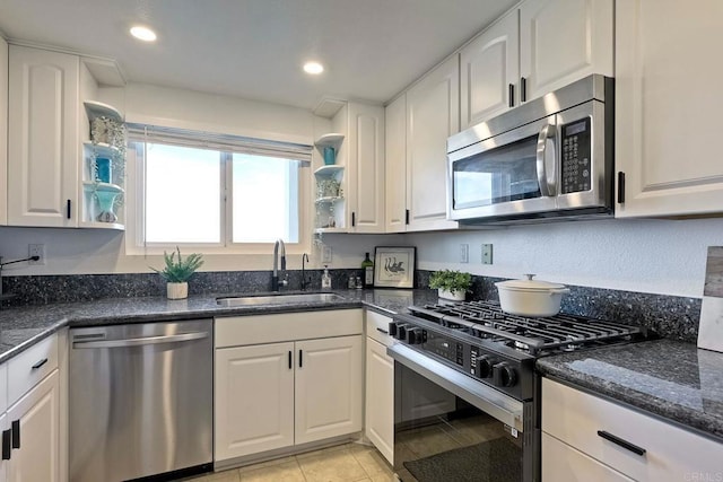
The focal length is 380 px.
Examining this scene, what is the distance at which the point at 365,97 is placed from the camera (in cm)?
264

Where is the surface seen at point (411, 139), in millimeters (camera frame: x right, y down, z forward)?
(322, -652, 2428)

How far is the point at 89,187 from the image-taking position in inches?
83.7

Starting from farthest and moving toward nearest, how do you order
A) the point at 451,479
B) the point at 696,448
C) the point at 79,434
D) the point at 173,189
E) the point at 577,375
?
1. the point at 173,189
2. the point at 79,434
3. the point at 451,479
4. the point at 577,375
5. the point at 696,448

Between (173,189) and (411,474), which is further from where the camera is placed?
(173,189)

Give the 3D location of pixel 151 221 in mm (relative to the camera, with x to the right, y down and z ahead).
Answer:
(-1402, -128, 2531)

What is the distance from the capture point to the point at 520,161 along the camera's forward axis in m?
1.54

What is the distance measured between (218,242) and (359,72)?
149cm

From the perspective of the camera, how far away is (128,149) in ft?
8.05

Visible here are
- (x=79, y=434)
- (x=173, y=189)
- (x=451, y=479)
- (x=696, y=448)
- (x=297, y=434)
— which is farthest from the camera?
(x=173, y=189)

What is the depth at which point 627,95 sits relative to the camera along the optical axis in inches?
47.7

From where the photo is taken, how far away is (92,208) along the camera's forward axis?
2.18m

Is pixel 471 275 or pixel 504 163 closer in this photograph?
pixel 504 163

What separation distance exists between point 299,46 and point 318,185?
108 centimetres

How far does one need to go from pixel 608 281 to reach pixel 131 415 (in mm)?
2261

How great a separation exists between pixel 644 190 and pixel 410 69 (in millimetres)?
1493

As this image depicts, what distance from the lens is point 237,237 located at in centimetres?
275

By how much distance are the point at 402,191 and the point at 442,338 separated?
4.11ft

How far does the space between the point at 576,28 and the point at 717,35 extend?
0.45 meters

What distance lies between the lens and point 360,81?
7.86 feet

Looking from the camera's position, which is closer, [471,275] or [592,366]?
[592,366]

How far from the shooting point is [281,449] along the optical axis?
2.13 meters

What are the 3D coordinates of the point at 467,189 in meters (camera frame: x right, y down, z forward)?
(0.51, -0.25, 1.83)
